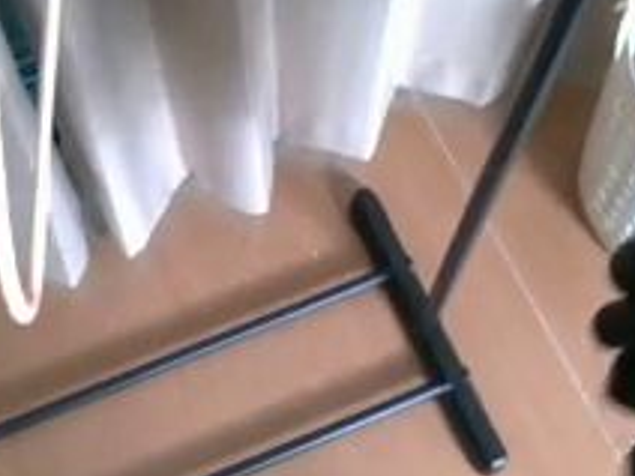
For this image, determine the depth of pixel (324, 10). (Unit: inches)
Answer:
Close to 42.1 in.
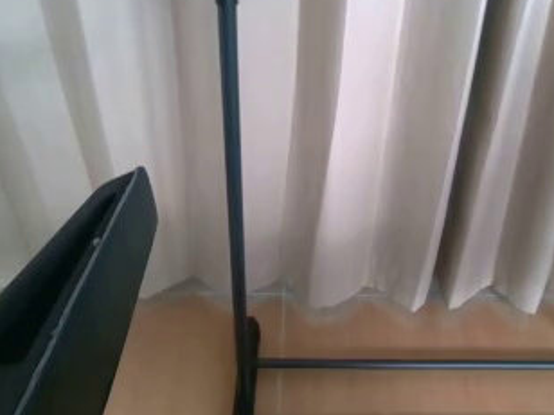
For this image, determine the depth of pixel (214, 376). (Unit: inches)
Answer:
Close to 46.7 in.
